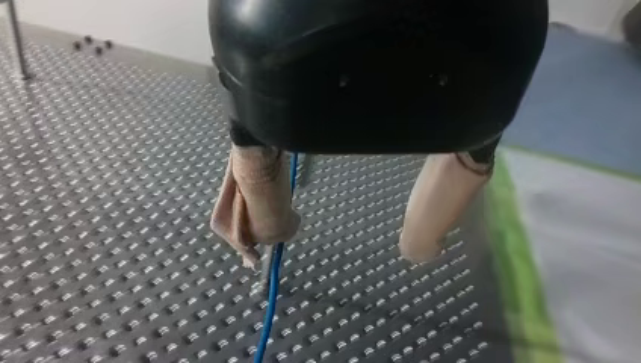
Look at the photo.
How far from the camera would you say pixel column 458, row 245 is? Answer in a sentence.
Along the camera's viewing axis, pixel column 458, row 245 is 0.45 meters out.

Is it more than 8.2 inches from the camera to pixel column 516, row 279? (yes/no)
yes

